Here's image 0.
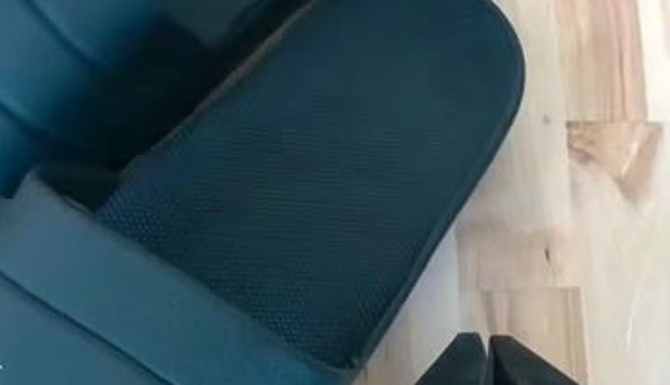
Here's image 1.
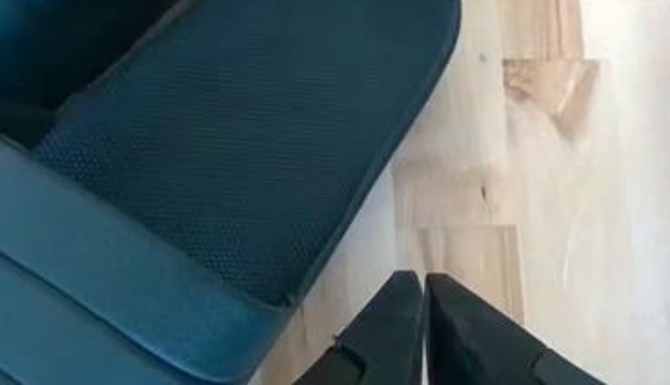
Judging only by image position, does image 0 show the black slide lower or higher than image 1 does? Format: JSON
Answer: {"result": "lower"}
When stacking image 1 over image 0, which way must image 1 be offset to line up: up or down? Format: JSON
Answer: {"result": "down"}
